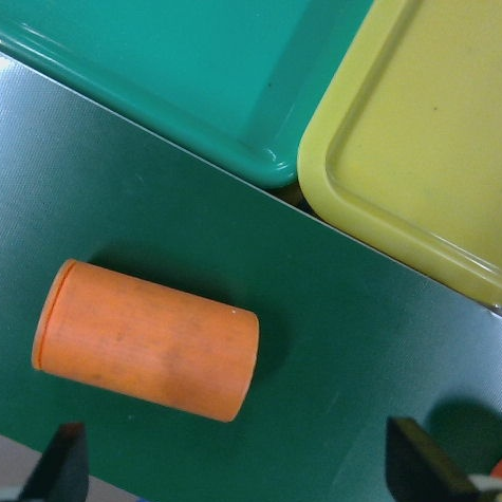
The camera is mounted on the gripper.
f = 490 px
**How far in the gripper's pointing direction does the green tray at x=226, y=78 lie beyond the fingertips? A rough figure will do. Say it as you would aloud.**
One hundred twenty-seven millimetres

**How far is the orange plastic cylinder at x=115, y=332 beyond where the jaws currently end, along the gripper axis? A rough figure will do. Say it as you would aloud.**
Twenty-four millimetres

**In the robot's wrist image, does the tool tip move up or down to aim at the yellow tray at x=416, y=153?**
Up

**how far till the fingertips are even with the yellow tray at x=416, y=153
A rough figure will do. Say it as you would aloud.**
One hundred thirty-one millimetres

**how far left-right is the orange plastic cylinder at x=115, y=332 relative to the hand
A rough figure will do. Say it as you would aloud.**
Forty-two millimetres to the left

